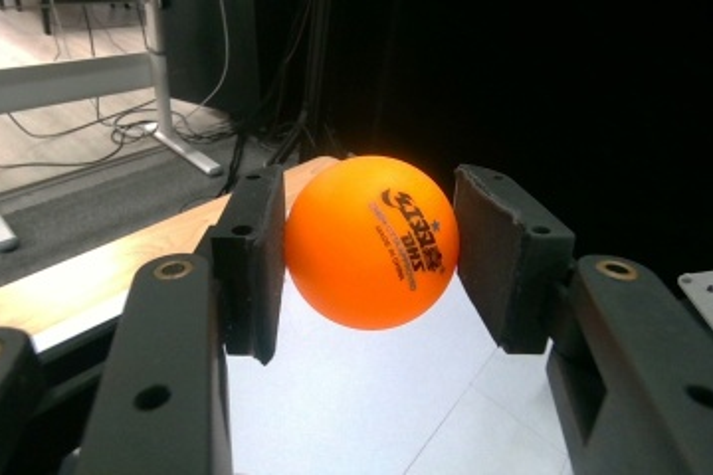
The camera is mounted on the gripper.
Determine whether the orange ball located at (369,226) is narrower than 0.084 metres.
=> yes
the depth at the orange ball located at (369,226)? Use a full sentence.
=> The distance between the lens and the orange ball located at (369,226) is 9.9 centimetres.
